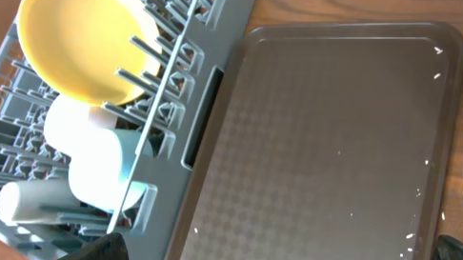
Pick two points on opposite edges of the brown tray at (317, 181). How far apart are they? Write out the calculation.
Real span ≈ 30.0 cm
Opposite edges: (199, 150), (441, 195)
Span in pixels = √((441 - 199)² + (195 - 150)²) = 246 px
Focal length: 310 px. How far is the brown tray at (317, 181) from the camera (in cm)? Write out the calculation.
Distance from the camera = focal length · real span / span in pixels = 310 · 30.0 / 246 = 37.8 cm
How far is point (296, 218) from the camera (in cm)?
35.8
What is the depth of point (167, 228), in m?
0.407
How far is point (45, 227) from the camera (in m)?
0.489
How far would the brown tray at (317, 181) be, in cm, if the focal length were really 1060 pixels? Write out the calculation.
Distance from the camera = focal length · real span / span in pixels = 1060 · 30.0 / 246 = 129.3 cm
